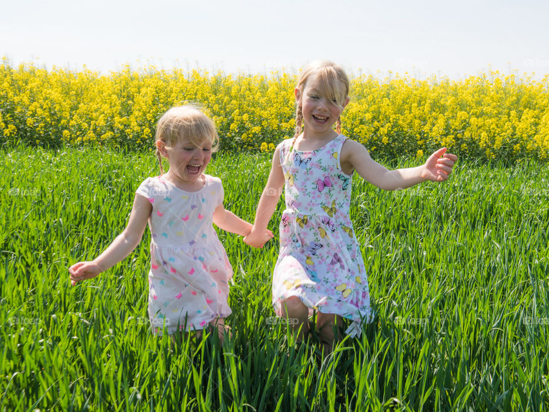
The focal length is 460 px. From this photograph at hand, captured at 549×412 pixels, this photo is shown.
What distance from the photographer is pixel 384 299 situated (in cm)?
214

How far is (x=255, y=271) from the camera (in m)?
2.33

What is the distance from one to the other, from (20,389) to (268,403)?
78cm

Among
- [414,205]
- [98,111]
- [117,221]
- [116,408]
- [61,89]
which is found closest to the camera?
[116,408]

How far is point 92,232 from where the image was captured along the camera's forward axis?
288 cm

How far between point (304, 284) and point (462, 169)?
326 cm

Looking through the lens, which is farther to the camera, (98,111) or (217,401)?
(98,111)

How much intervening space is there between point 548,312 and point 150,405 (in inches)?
64.1

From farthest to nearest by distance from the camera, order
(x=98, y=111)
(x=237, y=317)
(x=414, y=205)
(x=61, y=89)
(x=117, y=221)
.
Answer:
1. (x=61, y=89)
2. (x=98, y=111)
3. (x=414, y=205)
4. (x=117, y=221)
5. (x=237, y=317)

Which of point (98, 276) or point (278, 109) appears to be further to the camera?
point (278, 109)

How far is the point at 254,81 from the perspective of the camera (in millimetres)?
8442

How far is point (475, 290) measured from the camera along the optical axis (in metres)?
2.19

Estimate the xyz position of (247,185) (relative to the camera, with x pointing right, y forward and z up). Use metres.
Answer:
(-0.22, 3.79, 0.17)

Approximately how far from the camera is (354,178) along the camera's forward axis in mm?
4121

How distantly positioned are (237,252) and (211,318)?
3.09ft

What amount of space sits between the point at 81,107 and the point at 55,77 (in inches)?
101

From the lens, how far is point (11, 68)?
8768 mm

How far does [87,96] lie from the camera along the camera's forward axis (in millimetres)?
7383

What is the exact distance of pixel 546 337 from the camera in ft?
6.10

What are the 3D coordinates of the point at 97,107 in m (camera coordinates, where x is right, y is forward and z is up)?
(-2.51, 6.51, 1.39)

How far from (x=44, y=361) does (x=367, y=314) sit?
48.0 inches

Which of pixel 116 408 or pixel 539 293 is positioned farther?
pixel 539 293

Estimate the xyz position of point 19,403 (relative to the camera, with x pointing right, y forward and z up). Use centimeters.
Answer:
(-73, 131, -57)
